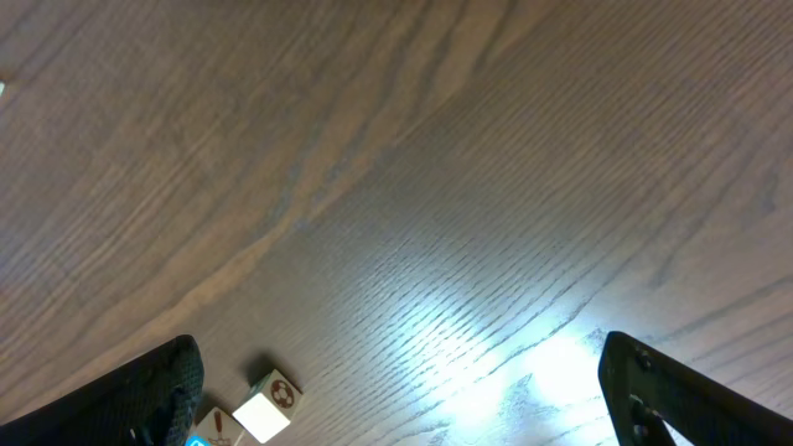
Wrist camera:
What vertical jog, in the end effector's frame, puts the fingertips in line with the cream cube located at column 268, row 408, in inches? In the gripper's own frame, the vertical correction needed to align with the cream cube located at column 268, row 408 is 6 in down.
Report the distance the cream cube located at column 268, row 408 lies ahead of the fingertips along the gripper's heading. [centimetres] The remaining forward travel before the fingers are even with the cream cube located at column 268, row 408 is 12 cm.
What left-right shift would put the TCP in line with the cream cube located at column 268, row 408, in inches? With respect to the gripper tips, the lateral displacement of the cream cube located at column 268, row 408 is 3 in left.
